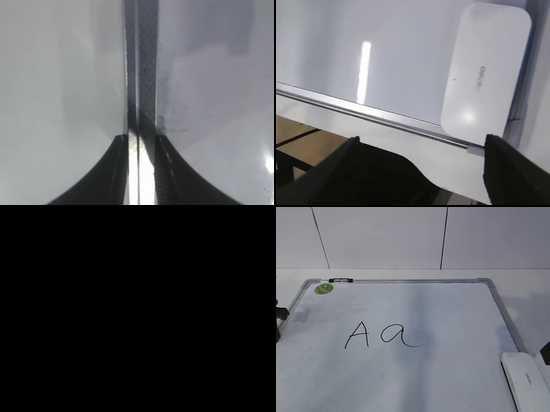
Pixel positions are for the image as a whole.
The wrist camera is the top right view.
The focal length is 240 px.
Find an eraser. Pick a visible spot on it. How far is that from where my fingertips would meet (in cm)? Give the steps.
Where the fingertips would meet: pixel (421, 150), depth ≈ 12.1 cm
Eraser: pixel (484, 75), depth ≈ 22.4 cm
Ahead = object depth - fingertip depth = 22.4 - 12.1 = 10.3 cm
Right of the fingertips ≈ 5.7 cm
Down from the fingertips ≈ -4.9 cm
Straight-line distance = sqrt(ahead^2 + right^2 + down^2) = sqrt(10.3^2 + 5.7^2 + (-4.9)^2) = 12.8 cm
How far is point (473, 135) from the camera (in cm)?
24.1
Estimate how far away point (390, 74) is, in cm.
29.0
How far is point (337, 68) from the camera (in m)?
0.313
